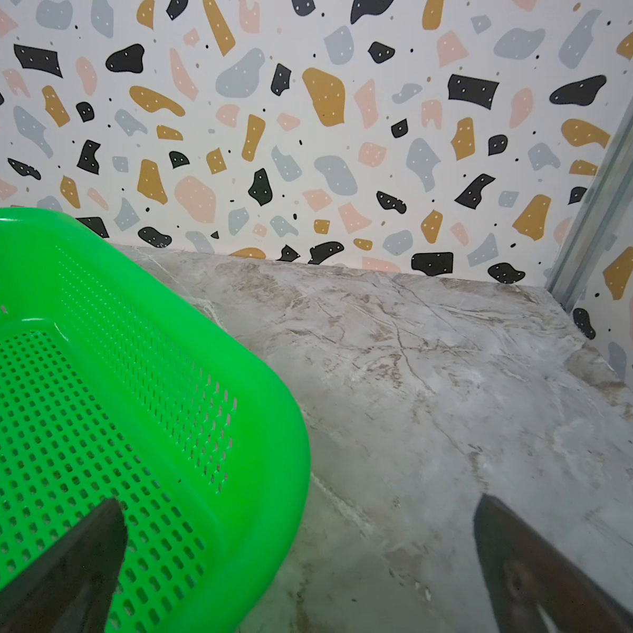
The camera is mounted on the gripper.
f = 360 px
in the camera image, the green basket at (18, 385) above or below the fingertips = above
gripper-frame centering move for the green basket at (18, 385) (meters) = left by 0.218; down by 0.079
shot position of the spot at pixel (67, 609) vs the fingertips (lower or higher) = lower
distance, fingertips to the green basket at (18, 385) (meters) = 0.278
